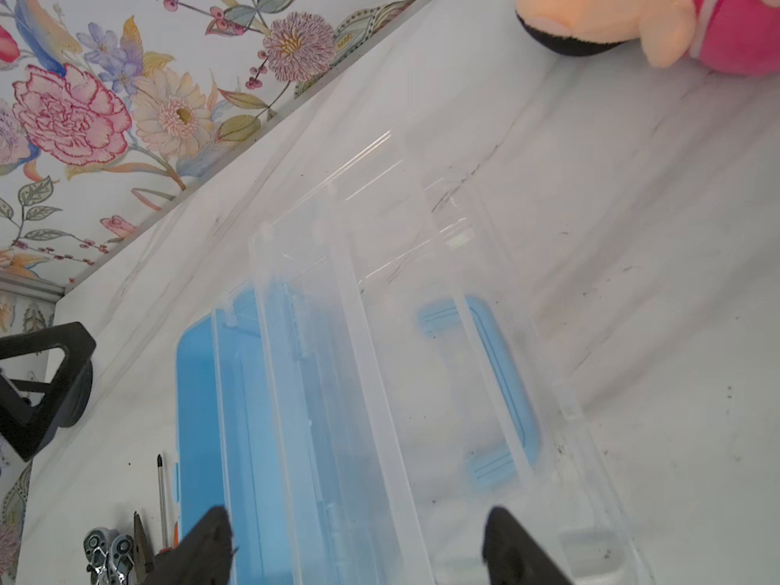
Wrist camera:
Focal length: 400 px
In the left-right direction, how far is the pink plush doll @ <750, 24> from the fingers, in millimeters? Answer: 212 millimeters to the right.
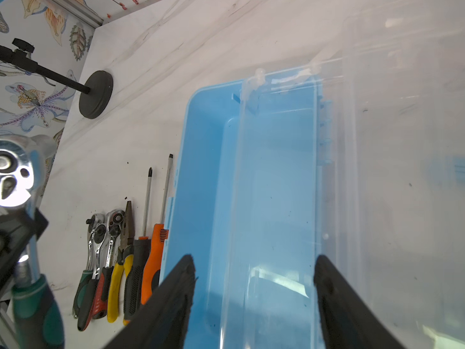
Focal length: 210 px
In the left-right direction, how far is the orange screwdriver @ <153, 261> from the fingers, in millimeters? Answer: 130 millimeters to the left.
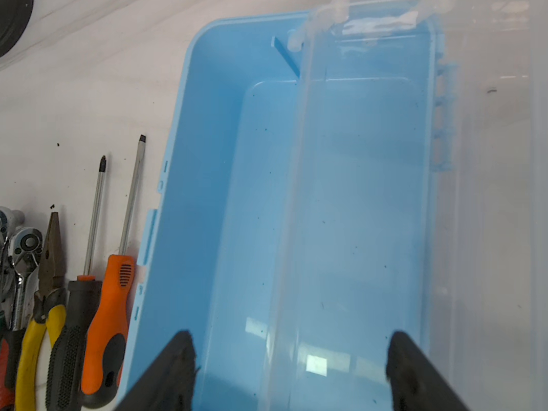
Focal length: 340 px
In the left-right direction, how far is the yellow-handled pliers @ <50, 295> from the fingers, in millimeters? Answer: 206 millimeters to the left.
